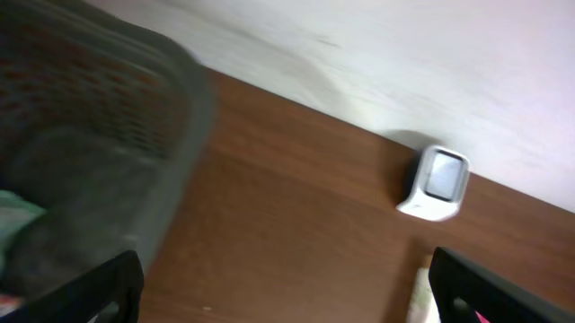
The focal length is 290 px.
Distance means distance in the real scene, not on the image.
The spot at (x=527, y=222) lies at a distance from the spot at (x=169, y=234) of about 729 mm.
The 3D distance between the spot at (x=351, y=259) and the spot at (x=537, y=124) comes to 365 mm.
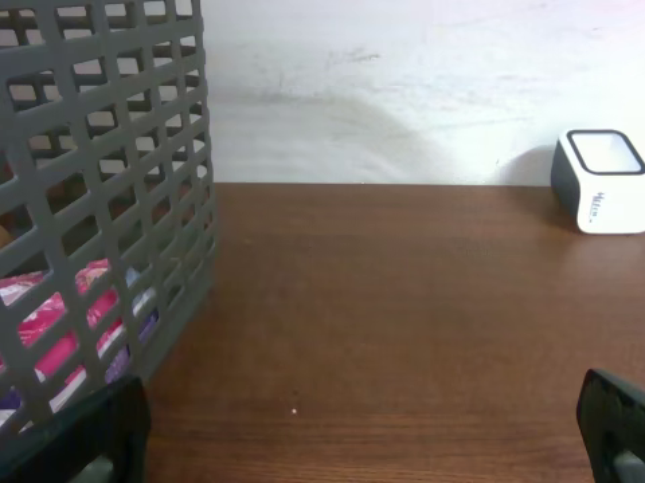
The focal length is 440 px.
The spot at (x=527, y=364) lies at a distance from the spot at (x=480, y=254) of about 156 mm.
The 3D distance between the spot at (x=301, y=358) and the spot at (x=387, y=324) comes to 78 mm.
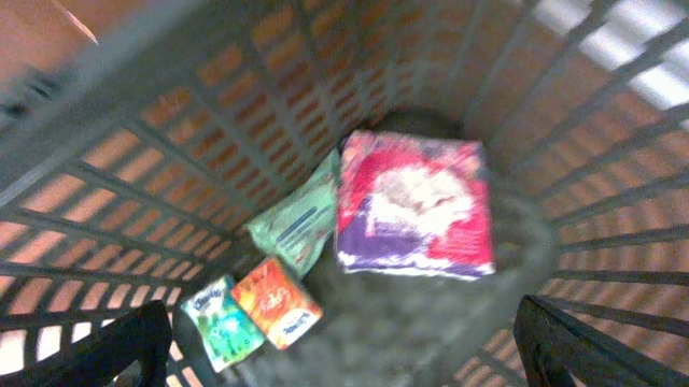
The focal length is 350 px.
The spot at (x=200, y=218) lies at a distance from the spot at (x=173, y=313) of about 122 mm.
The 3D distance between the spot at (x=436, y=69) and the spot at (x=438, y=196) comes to 116 mm.
